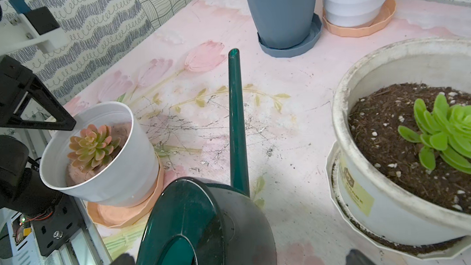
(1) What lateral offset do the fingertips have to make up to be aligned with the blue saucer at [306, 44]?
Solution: right by 134 millimetres
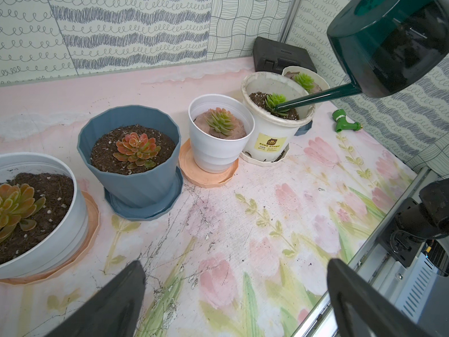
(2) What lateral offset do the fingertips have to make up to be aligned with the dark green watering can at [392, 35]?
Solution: right by 214 millimetres
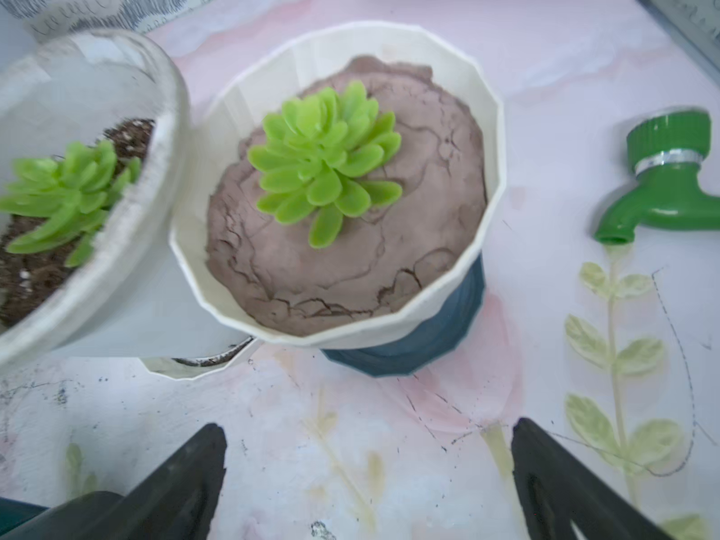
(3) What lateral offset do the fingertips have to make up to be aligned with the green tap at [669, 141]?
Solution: right by 188 millimetres
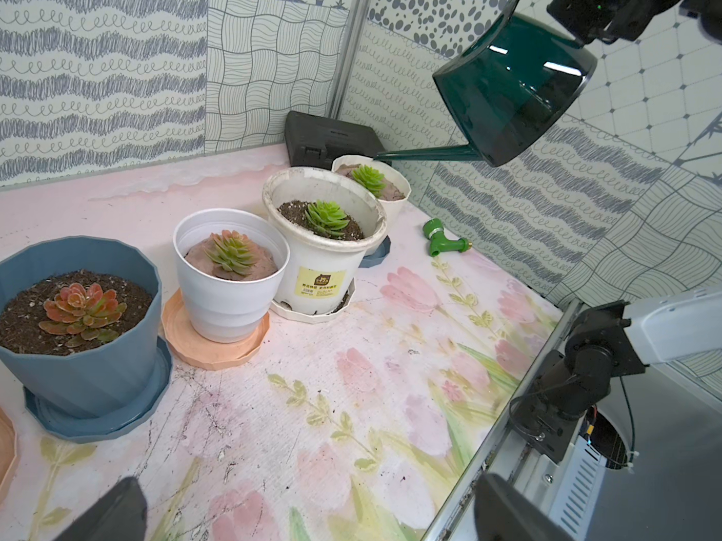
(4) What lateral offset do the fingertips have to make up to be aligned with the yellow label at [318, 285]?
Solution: right by 11 millimetres
